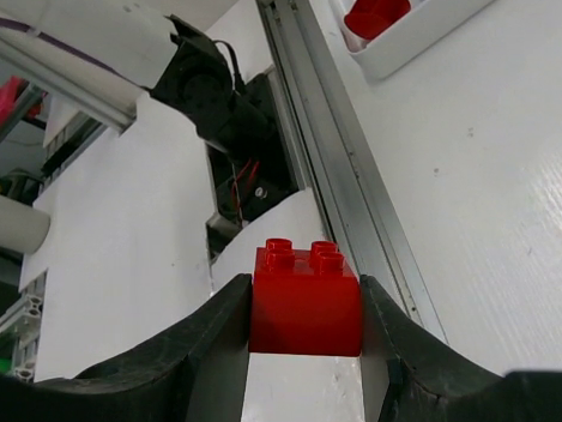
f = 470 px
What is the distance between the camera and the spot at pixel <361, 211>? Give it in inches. 16.3
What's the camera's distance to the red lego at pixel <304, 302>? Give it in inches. 5.1
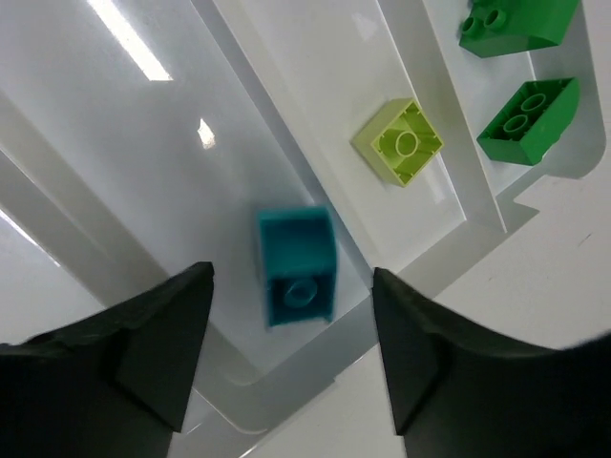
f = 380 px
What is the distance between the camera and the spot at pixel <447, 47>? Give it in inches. 8.0
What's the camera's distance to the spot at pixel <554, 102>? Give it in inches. 7.8
